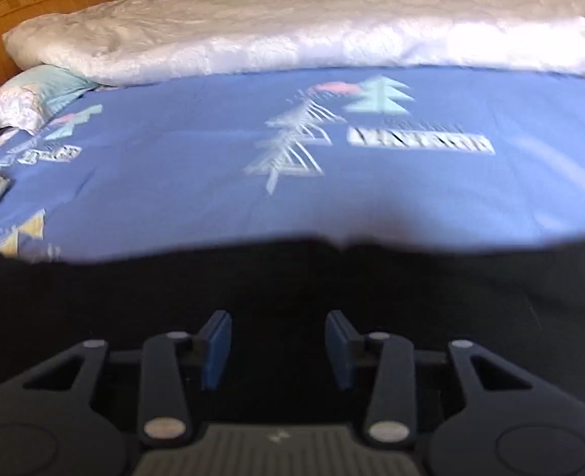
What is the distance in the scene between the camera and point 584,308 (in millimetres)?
213

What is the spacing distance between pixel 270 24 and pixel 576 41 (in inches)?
26.34

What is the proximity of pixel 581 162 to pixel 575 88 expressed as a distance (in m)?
0.288

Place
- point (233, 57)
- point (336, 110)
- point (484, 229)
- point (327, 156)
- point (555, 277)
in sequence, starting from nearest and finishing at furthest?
point (555, 277) → point (484, 229) → point (327, 156) → point (336, 110) → point (233, 57)

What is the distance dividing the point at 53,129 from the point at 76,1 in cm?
94.5

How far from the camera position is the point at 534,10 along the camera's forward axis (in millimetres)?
593

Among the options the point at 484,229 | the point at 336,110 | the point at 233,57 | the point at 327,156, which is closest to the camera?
the point at 484,229

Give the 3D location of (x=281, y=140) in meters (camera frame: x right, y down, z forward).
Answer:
(-0.013, -0.118, 0.455)

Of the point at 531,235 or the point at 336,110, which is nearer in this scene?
the point at 531,235

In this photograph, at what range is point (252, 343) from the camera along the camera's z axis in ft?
0.783

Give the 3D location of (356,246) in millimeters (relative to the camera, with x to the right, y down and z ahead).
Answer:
(50, 7, 298)

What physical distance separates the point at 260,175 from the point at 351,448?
36.4 cm

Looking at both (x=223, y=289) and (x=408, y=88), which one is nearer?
(x=223, y=289)

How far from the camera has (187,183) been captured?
40.9 cm

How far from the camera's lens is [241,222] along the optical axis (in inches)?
13.54

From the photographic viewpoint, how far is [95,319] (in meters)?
0.265

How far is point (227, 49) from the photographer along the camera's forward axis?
0.706 m

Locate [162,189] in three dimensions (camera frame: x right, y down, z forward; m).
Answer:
(-0.146, -0.054, 0.409)

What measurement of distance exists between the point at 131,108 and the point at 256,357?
61.2cm

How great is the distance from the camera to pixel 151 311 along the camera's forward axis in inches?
10.55

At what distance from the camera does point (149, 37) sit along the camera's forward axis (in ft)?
3.042

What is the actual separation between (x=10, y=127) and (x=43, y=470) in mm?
1023

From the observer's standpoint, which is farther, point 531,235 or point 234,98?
point 234,98
